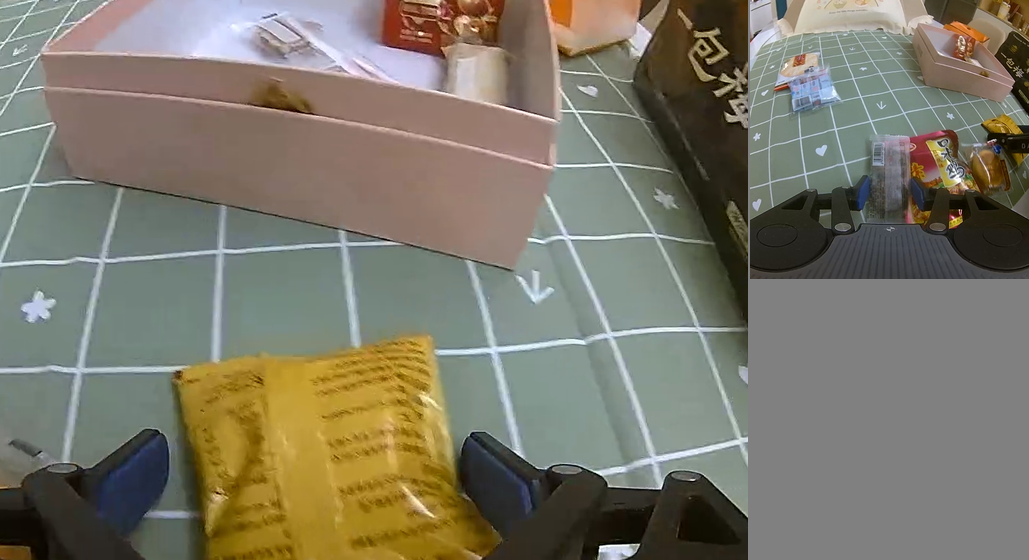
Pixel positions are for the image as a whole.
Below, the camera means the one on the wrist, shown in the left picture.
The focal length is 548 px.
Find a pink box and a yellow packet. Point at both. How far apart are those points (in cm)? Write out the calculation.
Pink box: pixel (305, 161), depth ~ 18.7 cm
Yellow packet: pixel (333, 469), depth ~ 13.3 cm
Difference in the image plane ~ 9.2 cm
Depth difference = 18.7 - 13.3 = 5.4 cm
Distance = sqrt(difference in the image plane**2 + depth difference**2) = sqrt(9.2**2 + 5.4**2) = 10.7 cm
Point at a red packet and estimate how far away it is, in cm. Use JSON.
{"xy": [443, 0], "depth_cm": 27.3}
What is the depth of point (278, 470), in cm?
13.3
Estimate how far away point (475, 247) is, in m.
0.19
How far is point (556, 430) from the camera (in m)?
0.16
